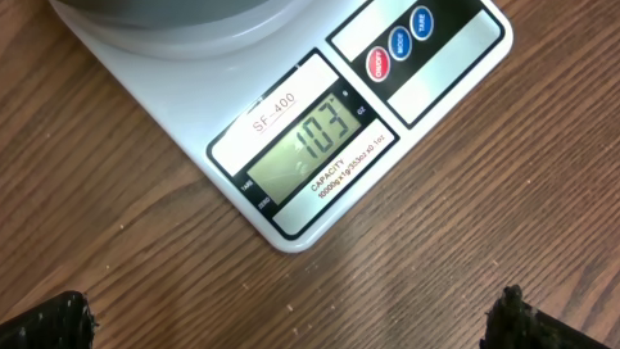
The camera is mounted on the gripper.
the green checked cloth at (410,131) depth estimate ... no green checked cloth in this image
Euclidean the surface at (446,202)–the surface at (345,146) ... 5.7cm
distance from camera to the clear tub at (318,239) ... not in frame
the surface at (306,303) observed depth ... 19.1cm
